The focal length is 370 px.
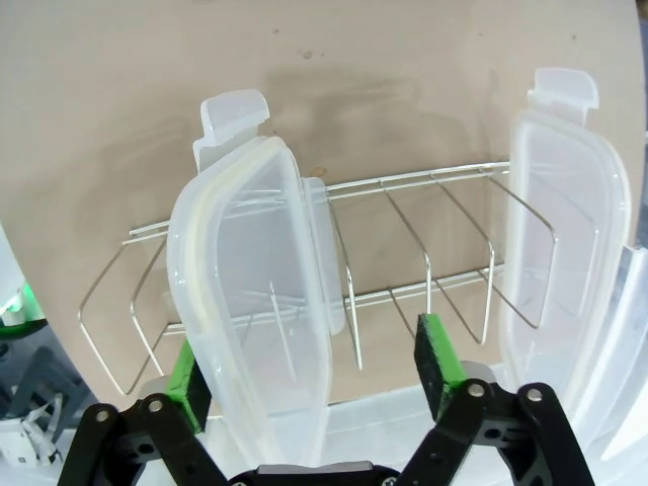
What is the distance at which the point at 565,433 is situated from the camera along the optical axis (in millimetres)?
72

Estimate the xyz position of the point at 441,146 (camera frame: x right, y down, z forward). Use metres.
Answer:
(0.081, -0.071, 0.239)

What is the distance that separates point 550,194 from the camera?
0.172 metres

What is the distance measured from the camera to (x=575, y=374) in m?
0.133

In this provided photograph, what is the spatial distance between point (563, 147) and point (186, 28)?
227 millimetres

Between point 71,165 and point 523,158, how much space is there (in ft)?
1.037

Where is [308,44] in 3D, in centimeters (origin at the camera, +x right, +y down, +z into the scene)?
(-1.0, -12.8, 20.6)

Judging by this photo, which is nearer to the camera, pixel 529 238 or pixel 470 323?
pixel 529 238

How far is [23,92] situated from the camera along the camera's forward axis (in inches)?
7.64

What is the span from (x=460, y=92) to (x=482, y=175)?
0.062 meters

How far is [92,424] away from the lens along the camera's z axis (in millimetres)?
80

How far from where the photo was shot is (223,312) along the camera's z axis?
111 millimetres

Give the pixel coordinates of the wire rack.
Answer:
[425,178]

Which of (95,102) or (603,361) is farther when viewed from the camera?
(95,102)

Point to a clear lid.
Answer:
[254, 305]

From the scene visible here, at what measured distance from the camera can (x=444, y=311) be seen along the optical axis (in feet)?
0.980

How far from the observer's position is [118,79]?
0.665 feet

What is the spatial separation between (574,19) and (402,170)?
195 mm

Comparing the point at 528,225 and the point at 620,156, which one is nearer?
the point at 528,225
